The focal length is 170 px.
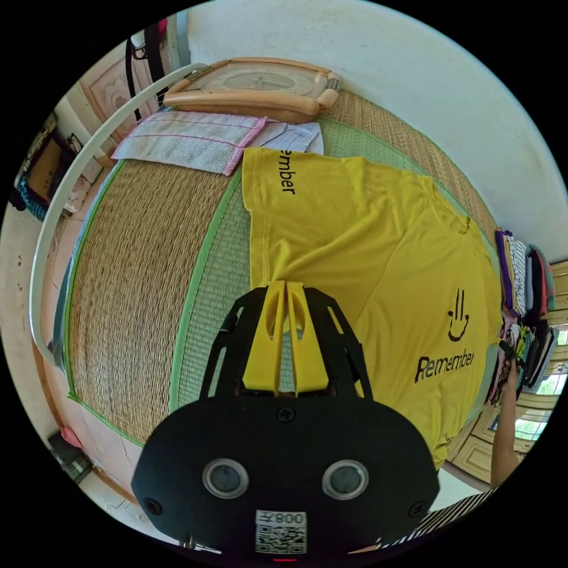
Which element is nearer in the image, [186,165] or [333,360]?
[333,360]

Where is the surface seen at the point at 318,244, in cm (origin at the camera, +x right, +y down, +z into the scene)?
(3.7, -5.2, 19.5)

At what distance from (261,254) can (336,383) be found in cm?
15.4

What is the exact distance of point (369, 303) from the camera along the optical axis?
0.198 meters

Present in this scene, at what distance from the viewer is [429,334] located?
0.213m

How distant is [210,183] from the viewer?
0.608 feet

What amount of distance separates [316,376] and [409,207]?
0.315 metres

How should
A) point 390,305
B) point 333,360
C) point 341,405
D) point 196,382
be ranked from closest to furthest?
point 341,405 → point 333,360 → point 196,382 → point 390,305

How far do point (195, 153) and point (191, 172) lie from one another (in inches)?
1.20

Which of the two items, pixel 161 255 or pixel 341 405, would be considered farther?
pixel 161 255

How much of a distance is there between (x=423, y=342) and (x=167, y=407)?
1.304ft

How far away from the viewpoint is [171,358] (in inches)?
6.39

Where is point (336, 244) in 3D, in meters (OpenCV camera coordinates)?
(0.062, -0.054, 0.199)

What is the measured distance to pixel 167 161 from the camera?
0.549 ft

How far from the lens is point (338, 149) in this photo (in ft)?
0.712

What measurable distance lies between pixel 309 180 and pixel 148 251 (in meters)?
0.234

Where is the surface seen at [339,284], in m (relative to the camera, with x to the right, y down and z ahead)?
(0.063, -0.004, 0.195)

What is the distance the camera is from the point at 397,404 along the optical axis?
194 millimetres

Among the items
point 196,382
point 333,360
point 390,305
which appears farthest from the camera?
point 390,305

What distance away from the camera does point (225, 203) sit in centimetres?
18.4

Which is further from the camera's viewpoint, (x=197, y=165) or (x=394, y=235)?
(x=394, y=235)

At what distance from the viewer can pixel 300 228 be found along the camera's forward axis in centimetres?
19.3

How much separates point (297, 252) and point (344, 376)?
14.9cm
